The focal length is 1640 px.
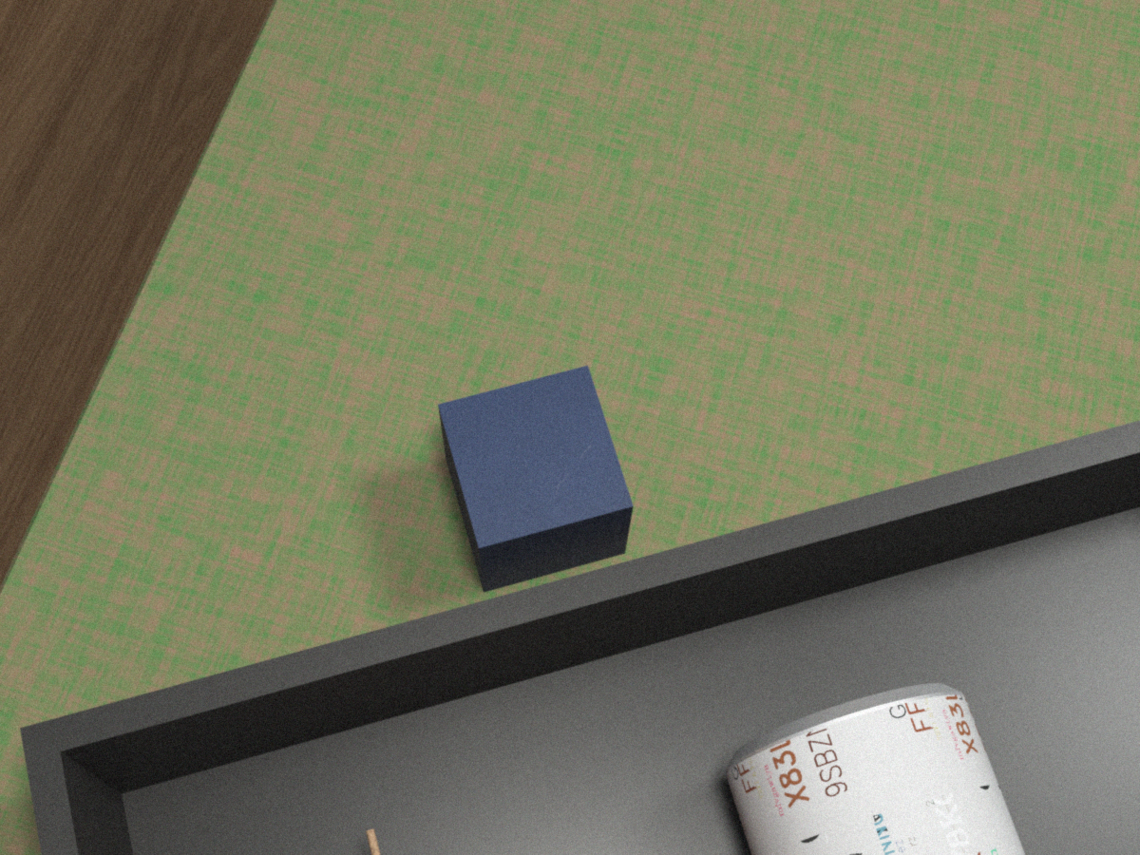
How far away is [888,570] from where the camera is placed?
0.54 m

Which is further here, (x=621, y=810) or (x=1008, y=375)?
(x=1008, y=375)

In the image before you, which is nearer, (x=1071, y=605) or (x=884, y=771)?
(x=884, y=771)

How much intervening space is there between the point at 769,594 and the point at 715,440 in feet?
0.23

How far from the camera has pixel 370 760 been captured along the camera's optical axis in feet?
1.70

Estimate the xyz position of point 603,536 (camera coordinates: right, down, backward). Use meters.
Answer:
(0.011, 0.035, -0.524)

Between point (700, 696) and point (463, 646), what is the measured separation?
9.8 cm

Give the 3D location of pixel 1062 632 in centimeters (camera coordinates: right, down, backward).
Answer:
(16.2, 6.7, -53.9)

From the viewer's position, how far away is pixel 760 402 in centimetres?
57.0

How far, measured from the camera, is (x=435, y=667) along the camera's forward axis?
1.576ft

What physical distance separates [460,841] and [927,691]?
0.502 feet

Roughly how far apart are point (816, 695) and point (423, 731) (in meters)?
0.13

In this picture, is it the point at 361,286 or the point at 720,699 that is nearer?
the point at 720,699

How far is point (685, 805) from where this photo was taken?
51.6 centimetres

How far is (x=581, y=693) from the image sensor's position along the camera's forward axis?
0.53 m

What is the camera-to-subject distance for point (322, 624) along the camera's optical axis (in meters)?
0.54

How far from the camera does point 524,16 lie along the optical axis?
627mm

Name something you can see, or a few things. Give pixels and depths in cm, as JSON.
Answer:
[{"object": "block", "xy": [536, 478], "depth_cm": 50.6}]
